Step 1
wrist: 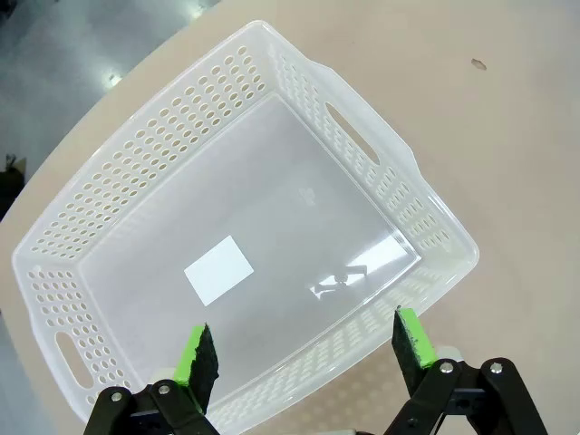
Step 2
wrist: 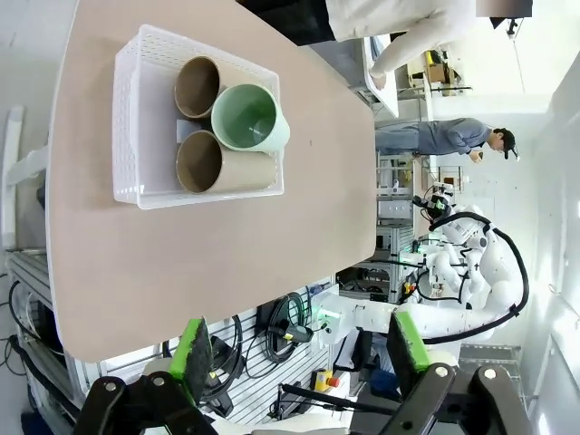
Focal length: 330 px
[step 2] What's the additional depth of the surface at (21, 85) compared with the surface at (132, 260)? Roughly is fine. Roughly 0.40 m.
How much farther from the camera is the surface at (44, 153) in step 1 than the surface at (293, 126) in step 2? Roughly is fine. 0.63 m.
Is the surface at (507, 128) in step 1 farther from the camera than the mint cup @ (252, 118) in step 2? No.
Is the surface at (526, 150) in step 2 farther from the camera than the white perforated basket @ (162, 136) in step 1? Yes.
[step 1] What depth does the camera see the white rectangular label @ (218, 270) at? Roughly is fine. Roughly 0.25 m.
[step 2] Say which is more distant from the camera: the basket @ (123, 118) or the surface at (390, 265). The surface at (390, 265).
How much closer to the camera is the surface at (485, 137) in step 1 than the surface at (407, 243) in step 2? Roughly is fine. 2.41 m.
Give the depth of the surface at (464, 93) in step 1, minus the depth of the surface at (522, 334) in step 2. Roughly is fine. -3.86 m.
